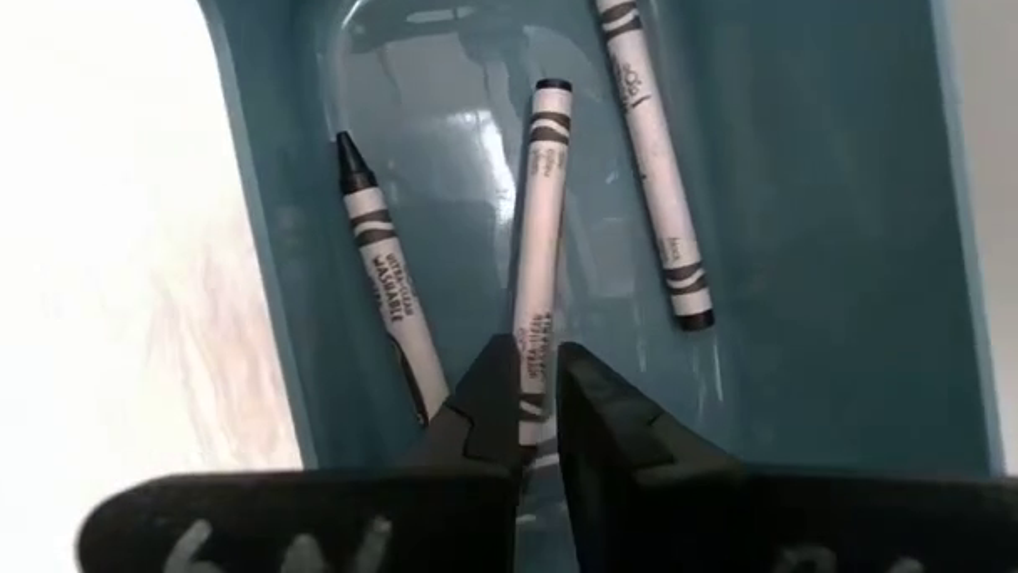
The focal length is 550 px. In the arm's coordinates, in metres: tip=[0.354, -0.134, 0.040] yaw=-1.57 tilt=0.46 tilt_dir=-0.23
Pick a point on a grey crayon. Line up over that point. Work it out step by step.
Grey crayon: pixel (534, 263)
Spot straight below the gripper: (527, 359)
Offset right in the image ~ 0.000 m
Offset up in the image ~ 0.020 m
Image right, in the arm's axes = (cos(yaw), sin(yaw)) = (cos(-1.57), sin(-1.57)) = (0.001, -1.000)
Image up, in the arm's axes = (-sin(yaw), cos(yaw)) = (1.000, 0.001)
Move = offset right * image right + offset up * image up = 0.000 * (0.001, -1.000) + 0.020 * (1.000, 0.001) = (0.020, 0.000) m
Goal = tip + move = (0.354, -0.134) + (0.020, 0.000) = (0.374, -0.134) m
Distance to move = sqrt(0.020**2 + 0.000**2) = 0.02000 m
Lined up already (within 0.02 m)? 0.02000 >= 0.02, so no
